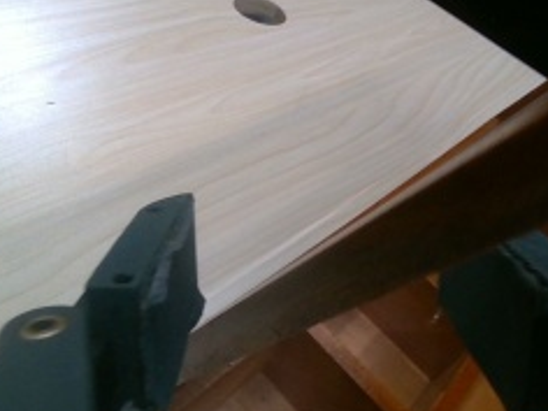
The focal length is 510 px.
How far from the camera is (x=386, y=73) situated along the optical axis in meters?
0.44

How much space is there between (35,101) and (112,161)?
63mm

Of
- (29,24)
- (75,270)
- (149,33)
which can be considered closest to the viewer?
(75,270)

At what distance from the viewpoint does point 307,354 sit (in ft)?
0.64

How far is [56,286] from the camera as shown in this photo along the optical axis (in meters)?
0.22

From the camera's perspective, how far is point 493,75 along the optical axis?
0.51 meters

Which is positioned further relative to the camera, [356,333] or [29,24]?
[29,24]

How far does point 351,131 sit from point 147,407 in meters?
0.32

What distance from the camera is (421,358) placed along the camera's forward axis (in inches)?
9.76

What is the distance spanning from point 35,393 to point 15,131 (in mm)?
255

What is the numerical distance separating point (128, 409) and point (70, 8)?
363mm

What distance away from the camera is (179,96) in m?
0.34

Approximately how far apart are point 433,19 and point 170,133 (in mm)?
384

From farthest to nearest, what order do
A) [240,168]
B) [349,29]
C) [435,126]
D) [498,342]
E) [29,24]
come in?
[349,29], [435,126], [29,24], [240,168], [498,342]

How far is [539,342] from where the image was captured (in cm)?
6.9

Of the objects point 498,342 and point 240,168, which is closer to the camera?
point 498,342

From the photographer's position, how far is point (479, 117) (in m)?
0.44

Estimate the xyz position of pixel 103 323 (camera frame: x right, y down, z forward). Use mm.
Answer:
(-24, 17, 71)

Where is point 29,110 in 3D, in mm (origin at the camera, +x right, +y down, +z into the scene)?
(-141, -55, 287)

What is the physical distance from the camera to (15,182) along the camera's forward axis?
252mm

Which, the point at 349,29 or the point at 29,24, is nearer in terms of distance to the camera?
the point at 29,24

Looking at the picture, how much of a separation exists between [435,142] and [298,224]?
0.532ft

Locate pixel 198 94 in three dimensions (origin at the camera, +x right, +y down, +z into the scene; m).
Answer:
(-0.052, -0.076, 0.344)
